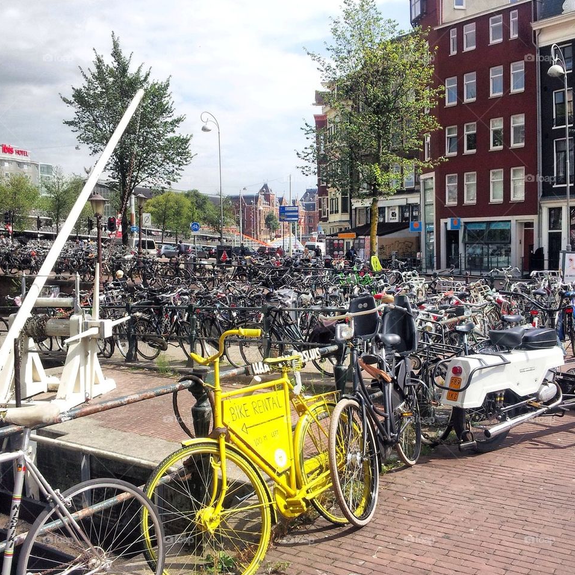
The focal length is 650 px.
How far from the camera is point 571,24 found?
33075mm

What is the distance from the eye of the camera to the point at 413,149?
2927cm

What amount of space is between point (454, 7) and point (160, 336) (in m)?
37.0

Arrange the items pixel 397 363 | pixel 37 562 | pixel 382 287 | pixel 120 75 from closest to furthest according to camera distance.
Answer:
pixel 37 562 → pixel 397 363 → pixel 382 287 → pixel 120 75

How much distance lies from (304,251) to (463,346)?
30.1 meters

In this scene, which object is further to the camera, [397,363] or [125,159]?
[125,159]

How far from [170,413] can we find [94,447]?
4.88ft

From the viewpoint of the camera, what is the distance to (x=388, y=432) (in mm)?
4867

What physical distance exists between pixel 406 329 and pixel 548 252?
3142 centimetres

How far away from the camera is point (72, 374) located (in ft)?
24.1

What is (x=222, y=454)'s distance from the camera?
330 cm

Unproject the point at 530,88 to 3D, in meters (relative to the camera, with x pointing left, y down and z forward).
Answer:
(-13.09, -10.72, 34.95)

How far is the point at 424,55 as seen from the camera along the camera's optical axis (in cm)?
2855

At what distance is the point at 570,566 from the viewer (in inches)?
143

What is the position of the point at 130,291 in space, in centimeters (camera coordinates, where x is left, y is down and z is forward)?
(326, 7, 1345)

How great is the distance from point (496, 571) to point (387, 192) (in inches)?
1006

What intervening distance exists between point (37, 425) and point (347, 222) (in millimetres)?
59579

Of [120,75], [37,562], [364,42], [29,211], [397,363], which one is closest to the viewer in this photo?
[37,562]

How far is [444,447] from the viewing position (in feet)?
19.1

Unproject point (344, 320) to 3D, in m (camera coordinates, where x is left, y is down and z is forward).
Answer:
(-0.64, 0.37, 7.29)

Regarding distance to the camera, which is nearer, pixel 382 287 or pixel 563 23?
pixel 382 287

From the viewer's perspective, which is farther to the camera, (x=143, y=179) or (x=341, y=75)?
(x=143, y=179)

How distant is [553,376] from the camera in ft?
20.1
